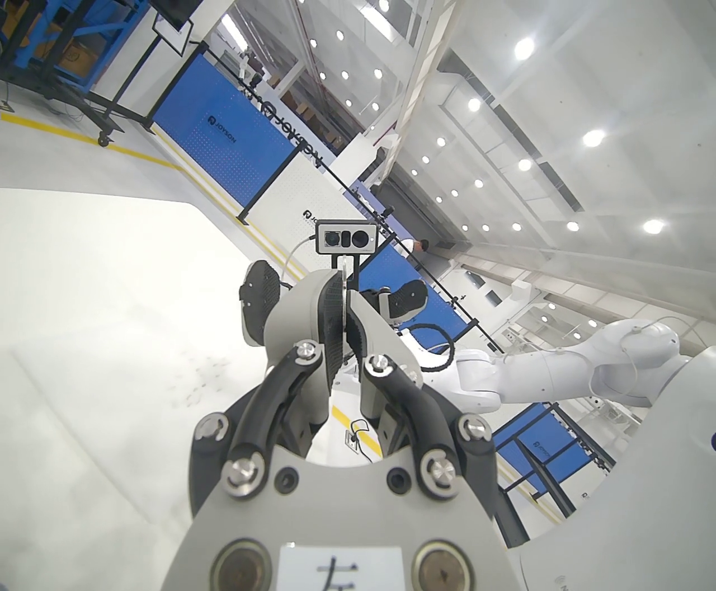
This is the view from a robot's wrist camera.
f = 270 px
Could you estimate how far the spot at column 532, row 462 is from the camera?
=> 65.4 inches.
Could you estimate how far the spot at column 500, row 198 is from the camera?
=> 277.3 inches.
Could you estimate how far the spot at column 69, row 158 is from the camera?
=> 59.5 inches.
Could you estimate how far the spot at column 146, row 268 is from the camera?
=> 16.3 inches.
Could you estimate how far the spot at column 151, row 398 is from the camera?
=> 11.2 inches.
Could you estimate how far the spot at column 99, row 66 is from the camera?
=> 71.0 inches.
